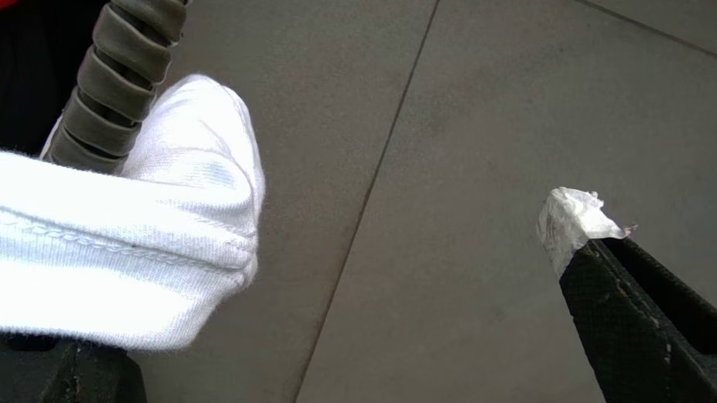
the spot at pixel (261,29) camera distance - 0.472m.
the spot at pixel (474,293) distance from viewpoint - 0.656m.
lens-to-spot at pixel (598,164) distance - 0.629m.
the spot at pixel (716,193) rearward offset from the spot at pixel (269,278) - 0.123m.
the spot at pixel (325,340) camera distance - 0.626m.
